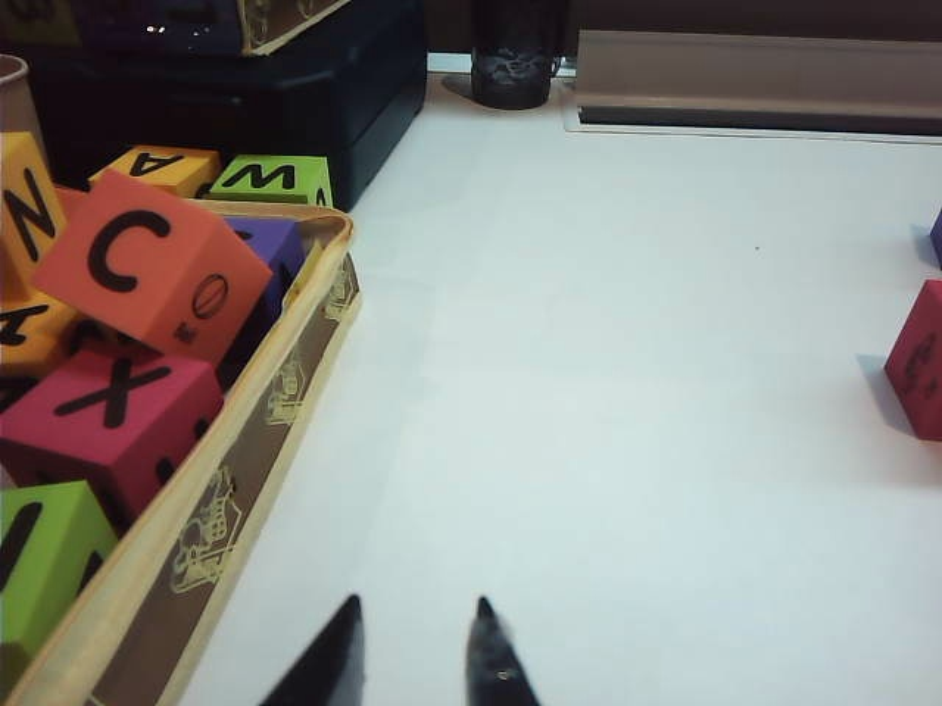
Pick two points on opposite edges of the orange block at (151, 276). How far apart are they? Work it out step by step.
True size ≈ 5.0 cm
Edges: (124, 332), (188, 204)
Size in pixels = √((188 - 124)² + (332 - 204)²) = 143 px
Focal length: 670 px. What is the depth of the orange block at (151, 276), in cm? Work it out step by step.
Depth = focal length × true size / size in pixels = 670 × 5.0 / 143 = 23.4 cm
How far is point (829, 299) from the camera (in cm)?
37.3
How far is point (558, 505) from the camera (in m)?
0.257
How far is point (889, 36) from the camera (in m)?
0.638
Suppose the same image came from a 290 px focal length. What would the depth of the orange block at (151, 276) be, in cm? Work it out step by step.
Depth = focal length × true size / size in pixels = 290 × 5.0 / 143 = 10.1 cm
